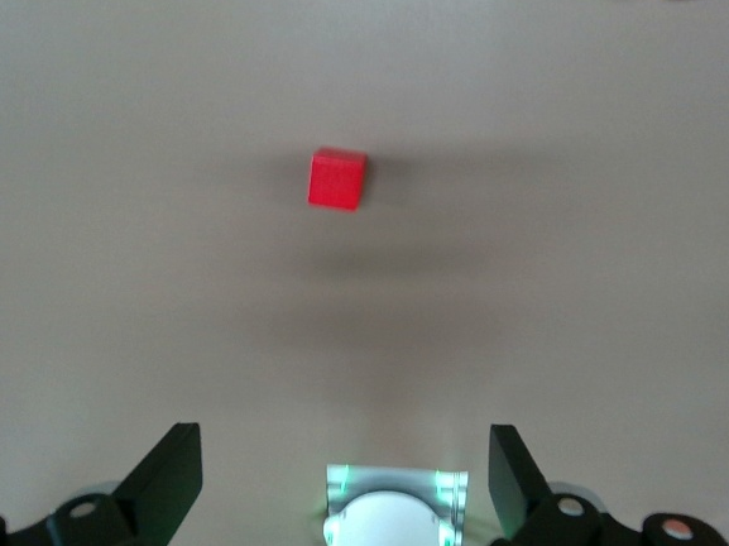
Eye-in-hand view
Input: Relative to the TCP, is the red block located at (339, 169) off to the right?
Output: No.
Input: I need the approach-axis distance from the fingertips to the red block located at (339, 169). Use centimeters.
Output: Approximately 30.3 centimeters.
